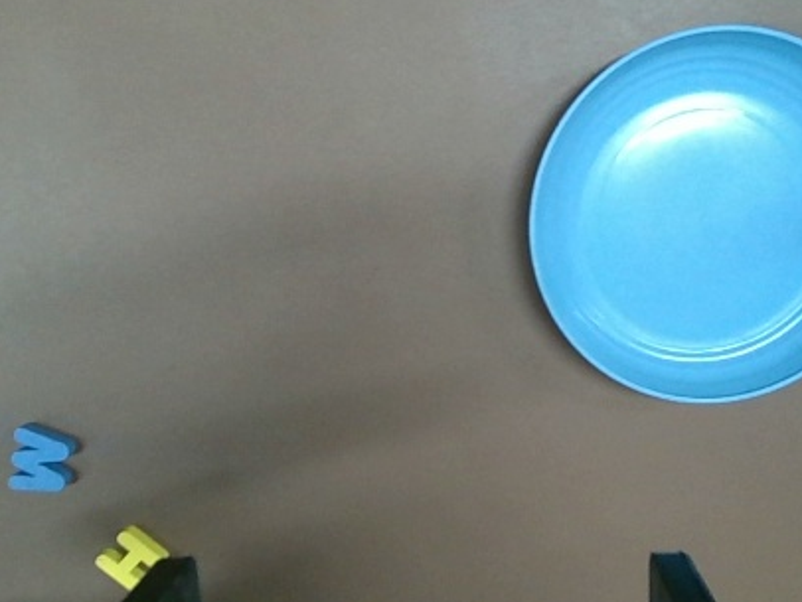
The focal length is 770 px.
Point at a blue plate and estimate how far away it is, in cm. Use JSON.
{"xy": [720, 206], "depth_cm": 41.4}
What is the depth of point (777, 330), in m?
0.43
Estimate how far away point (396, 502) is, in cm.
45.0
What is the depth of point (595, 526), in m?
0.46
